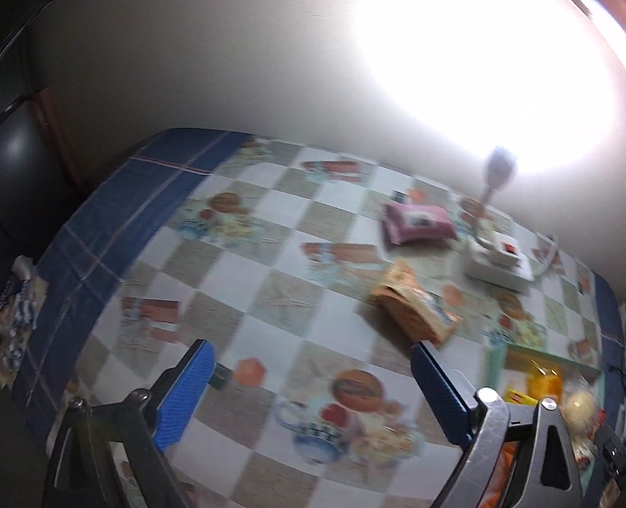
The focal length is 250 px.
the spot at pixel 287,172 camera range: 39 cm.
depth to the checked tablecloth near 238,254: 30 cm.
the spot at pixel 315,368 z distance from camera: 22 cm.
the spot at pixel 352,233 depth estimate: 32 cm.
the spot at pixel 347,459 compared to the spot at pixel 490,256, nearer: The spot at pixel 347,459.
distance from the spot at pixel 365,231 to the checked tablecloth near 238,254: 16 cm.
the spot at pixel 287,172 distance from the spot at pixel 449,157: 27 cm.
